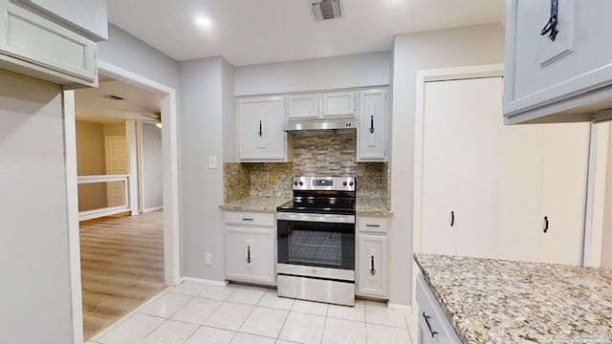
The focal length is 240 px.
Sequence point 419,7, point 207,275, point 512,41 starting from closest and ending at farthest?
point 512,41
point 419,7
point 207,275

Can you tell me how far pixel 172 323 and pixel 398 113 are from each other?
259 centimetres

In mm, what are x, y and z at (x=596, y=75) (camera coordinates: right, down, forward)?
(581, -192, 488)

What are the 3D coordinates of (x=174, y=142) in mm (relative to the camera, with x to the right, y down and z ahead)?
(-1365, -303, 2529)

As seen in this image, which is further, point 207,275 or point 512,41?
point 207,275

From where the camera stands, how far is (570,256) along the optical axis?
1.96 metres

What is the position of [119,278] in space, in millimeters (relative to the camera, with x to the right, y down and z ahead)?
(-2107, 1202, 2746)

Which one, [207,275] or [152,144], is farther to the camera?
[152,144]

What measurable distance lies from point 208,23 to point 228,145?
1.13 metres

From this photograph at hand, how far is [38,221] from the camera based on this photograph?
1.31 meters

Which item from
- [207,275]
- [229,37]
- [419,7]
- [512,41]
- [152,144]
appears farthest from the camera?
[152,144]

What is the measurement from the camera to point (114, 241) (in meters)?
4.06

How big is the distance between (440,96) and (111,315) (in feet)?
11.0

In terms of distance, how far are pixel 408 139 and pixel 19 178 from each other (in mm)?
2524

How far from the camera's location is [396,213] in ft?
7.09

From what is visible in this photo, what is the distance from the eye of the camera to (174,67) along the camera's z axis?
8.37 ft

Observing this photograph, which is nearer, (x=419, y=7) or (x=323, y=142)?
(x=419, y=7)

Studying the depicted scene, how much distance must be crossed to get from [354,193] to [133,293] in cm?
247

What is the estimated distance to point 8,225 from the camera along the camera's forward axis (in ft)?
3.88

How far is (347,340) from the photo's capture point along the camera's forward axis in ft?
5.95

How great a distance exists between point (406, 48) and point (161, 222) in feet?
18.4

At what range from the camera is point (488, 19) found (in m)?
1.89

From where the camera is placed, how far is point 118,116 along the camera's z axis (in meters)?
5.58
